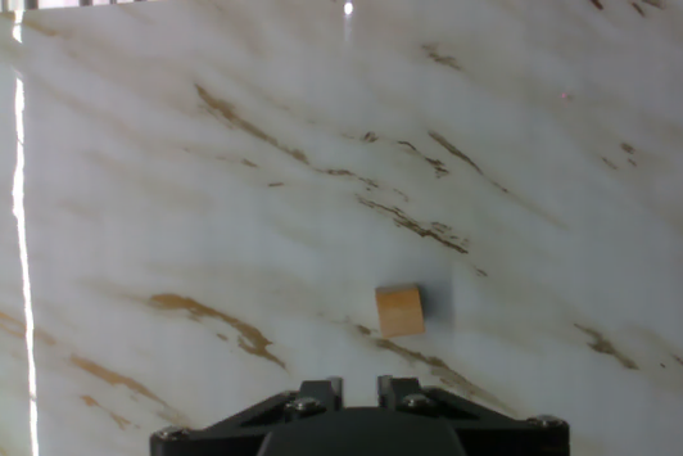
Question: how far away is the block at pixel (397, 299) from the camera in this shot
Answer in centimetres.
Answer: 38.7 cm

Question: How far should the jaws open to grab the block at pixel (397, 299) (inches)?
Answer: 1.1 in

